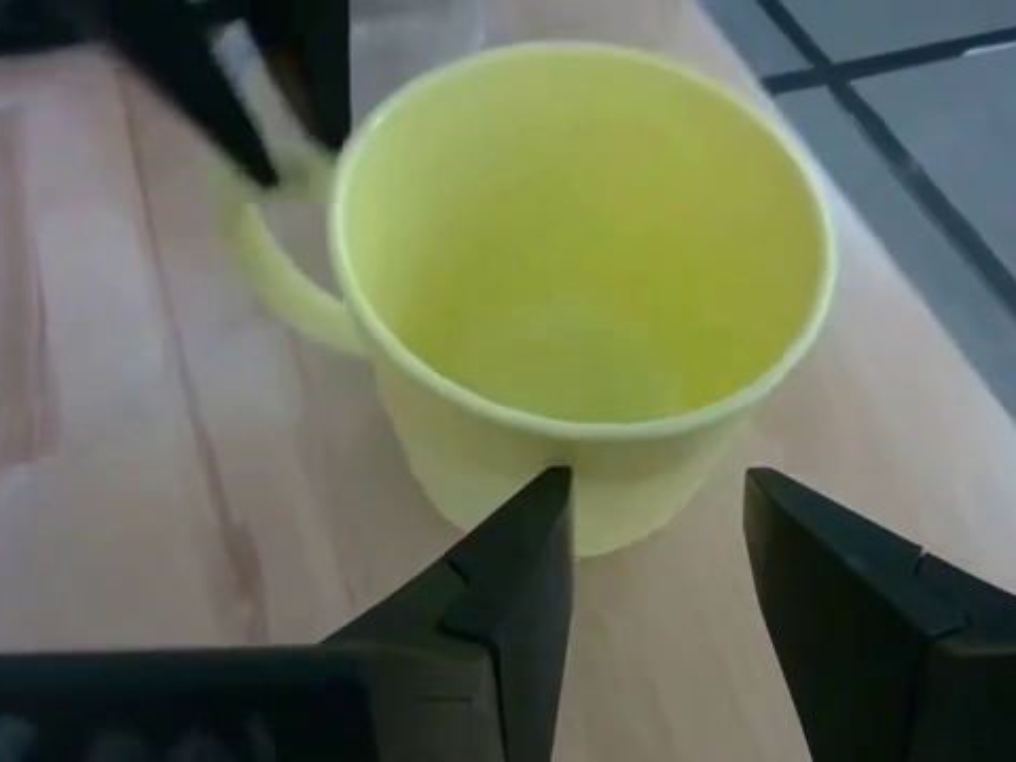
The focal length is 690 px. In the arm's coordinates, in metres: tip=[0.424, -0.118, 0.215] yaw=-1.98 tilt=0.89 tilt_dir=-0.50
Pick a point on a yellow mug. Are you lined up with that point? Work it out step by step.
Yellow mug: at (578, 223)
Going straight down, the gripper lands at: (614, 602)
Error right in the image ≈ -0.015 m
Error up in the image ≈ 0.075 m
Image right, in the arm's axes = (cos(yaw), sin(yaw)) = (cos(-1.98), sin(-1.98)) = (-0.398, -0.917)
Image up, in the arm's axes = (-sin(yaw), cos(yaw)) = (0.917, -0.398)
Move = error right · image right + error up · image up = -0.015 · (-0.398, -0.917) + 0.075 · (0.917, -0.398) = (0.075, -0.016) m
Goal = tip + move = (0.424, -0.118) + (0.075, -0.016) = (0.499, -0.134) m
Length of the move = √(0.075² + (-0.016)²) = 0.077 m
Lined up (within 0.02 m)? 0.077 ≥ 0.02, so no
